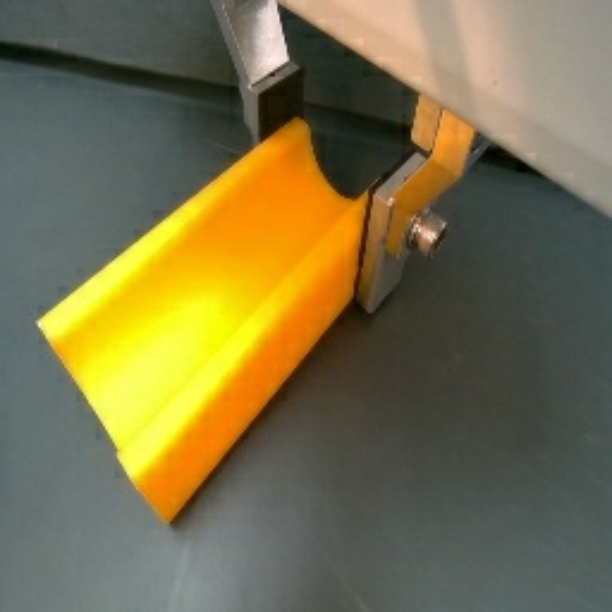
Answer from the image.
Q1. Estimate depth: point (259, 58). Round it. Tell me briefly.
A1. The camera sees point (259, 58) at a depth of 5 in.

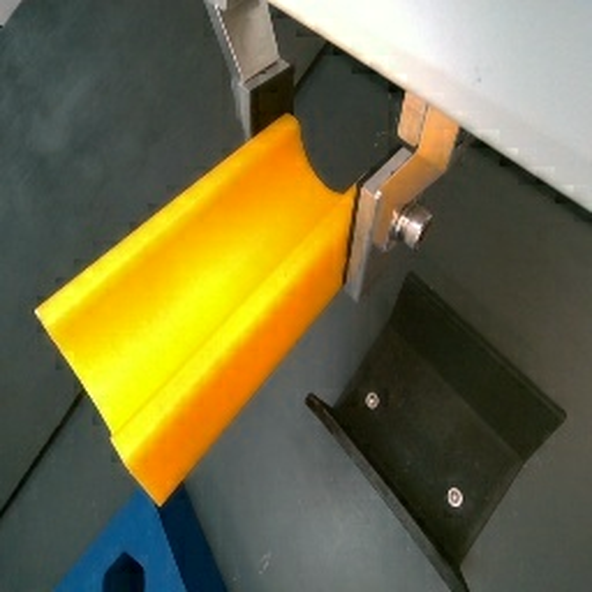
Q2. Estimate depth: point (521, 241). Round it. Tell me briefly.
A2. The camera sees point (521, 241) at a depth of 11 in.

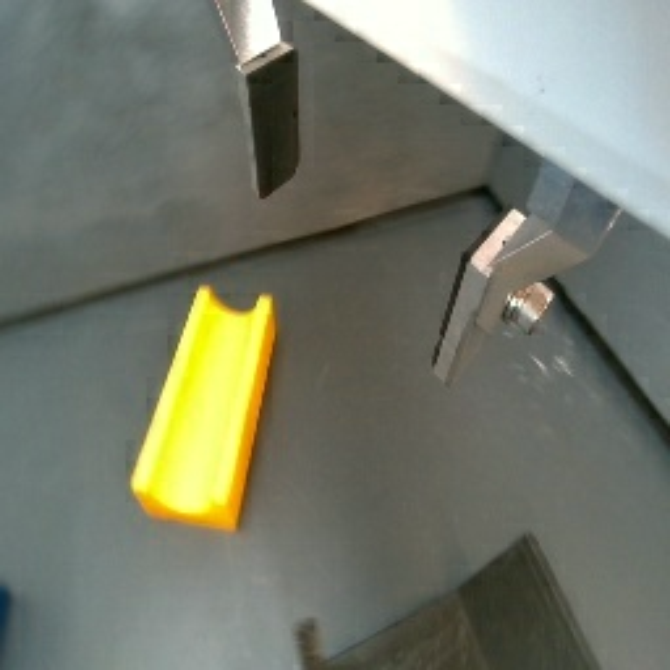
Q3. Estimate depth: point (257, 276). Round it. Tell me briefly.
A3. The camera sees point (257, 276) at a depth of 12 in.

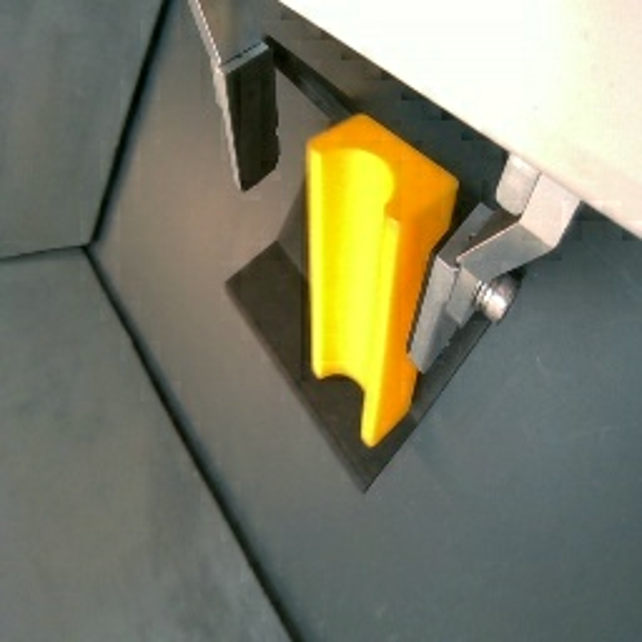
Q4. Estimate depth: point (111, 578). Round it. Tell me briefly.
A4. The camera sees point (111, 578) at a depth of 11 in.

